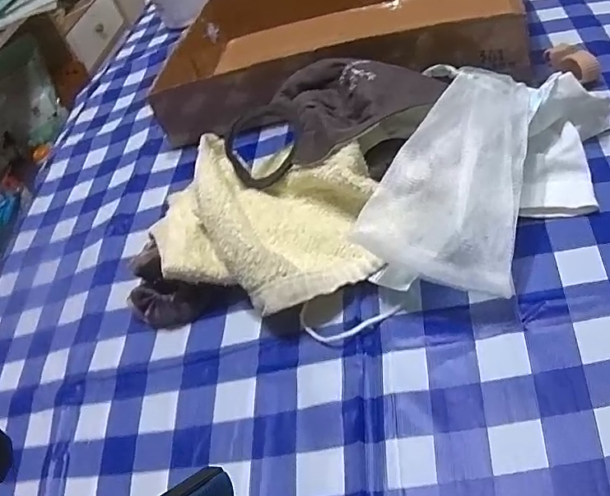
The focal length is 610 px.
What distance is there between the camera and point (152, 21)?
0.91 metres

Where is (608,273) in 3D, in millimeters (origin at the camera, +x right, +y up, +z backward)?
(176, -12, -328)

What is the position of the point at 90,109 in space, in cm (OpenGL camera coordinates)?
(-27.9, 17.9, -74.6)

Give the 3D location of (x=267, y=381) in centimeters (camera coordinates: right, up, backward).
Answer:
(-2.3, -7.9, -36.2)

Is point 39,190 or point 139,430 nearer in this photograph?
point 139,430

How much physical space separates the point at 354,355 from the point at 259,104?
275mm

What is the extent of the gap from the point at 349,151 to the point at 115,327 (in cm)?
21.5

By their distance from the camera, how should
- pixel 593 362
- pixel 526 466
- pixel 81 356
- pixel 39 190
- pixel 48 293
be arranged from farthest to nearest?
1. pixel 39 190
2. pixel 48 293
3. pixel 81 356
4. pixel 593 362
5. pixel 526 466

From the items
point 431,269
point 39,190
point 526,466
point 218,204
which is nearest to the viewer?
point 526,466

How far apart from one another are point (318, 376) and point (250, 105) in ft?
0.93

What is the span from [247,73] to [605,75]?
0.987ft

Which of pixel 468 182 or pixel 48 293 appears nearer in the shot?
pixel 468 182

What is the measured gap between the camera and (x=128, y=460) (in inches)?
14.19

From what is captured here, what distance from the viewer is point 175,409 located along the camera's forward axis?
0.37 m

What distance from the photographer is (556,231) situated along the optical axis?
14.24 inches

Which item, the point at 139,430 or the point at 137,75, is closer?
the point at 139,430

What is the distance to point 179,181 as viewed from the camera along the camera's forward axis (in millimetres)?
546

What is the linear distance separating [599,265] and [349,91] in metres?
0.21

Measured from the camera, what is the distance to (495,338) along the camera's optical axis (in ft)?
1.07

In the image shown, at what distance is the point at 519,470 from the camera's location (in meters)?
0.27

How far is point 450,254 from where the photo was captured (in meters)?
0.33

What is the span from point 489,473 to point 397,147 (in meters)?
0.22

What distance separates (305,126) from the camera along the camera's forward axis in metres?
0.42
